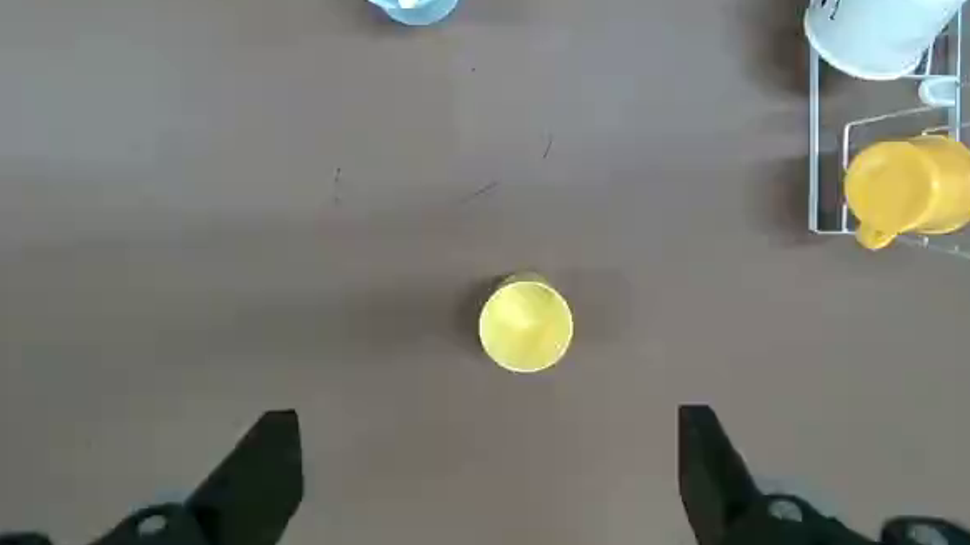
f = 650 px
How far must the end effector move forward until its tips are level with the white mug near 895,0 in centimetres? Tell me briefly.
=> Roughly 30.1 centimeters.
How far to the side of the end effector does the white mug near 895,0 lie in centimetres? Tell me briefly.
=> Just about 25.7 centimeters right.
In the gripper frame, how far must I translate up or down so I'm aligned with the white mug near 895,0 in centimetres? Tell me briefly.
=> Moving 14.6 centimeters up aligns it.
